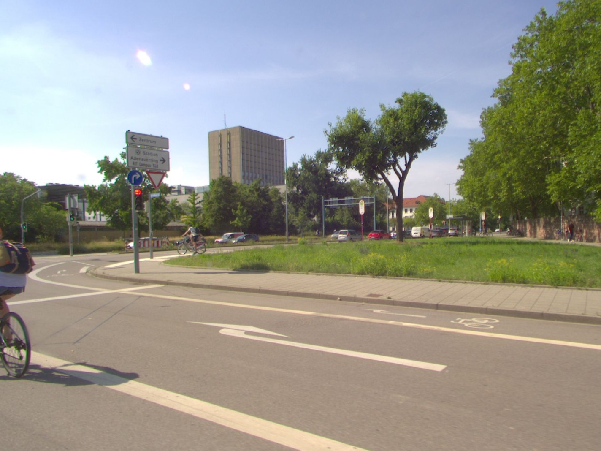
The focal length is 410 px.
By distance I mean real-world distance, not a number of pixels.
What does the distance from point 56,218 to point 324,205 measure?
1690 inches

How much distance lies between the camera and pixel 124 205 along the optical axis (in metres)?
57.5

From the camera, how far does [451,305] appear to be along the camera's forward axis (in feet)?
27.2

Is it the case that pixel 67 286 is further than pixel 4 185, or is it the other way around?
pixel 4 185

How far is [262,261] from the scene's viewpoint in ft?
58.6

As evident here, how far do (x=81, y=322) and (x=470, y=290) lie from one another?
8.36 metres

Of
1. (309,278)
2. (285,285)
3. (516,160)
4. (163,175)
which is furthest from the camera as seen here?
(516,160)

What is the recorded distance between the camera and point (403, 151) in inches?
1123

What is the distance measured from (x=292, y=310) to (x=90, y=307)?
443 centimetres

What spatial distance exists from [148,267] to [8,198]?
3629 centimetres

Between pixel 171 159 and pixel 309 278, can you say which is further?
pixel 171 159

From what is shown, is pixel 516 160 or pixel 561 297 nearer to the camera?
pixel 561 297

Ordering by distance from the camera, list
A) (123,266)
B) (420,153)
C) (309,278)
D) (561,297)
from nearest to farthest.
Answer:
(561,297) < (309,278) < (123,266) < (420,153)

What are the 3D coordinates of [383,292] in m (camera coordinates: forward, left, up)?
(10.02, -2.06, -1.59)

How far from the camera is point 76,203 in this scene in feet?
109

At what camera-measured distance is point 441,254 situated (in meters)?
18.1

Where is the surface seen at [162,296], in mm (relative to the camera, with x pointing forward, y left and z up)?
(11086, 3560, -1771)

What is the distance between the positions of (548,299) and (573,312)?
1236 millimetres

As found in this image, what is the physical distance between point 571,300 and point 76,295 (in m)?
11.9

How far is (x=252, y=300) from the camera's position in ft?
33.2

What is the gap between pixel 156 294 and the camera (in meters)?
11.5

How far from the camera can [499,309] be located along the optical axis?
7.74m

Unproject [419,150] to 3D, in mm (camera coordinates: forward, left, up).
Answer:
(28659, -8409, 5026)
